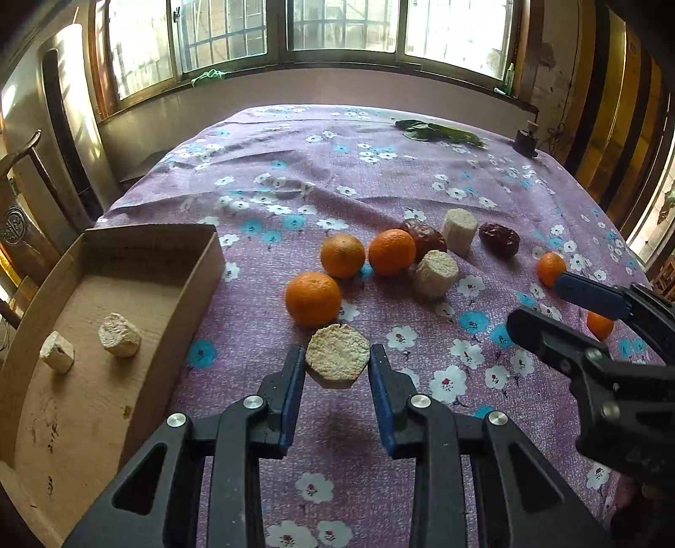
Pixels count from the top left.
camera-to-cardboard box near x=198, y=274 distance:
0.155 m.
the floral cloth near x=422, y=177 range from camera:
0.301 m.
camera-to-pale cut chunk near x=336, y=361 distance:
0.111 m.
line length the cardboard box near x=198, y=274 to the pale cut chunk near x=336, y=361:
0.110 m.
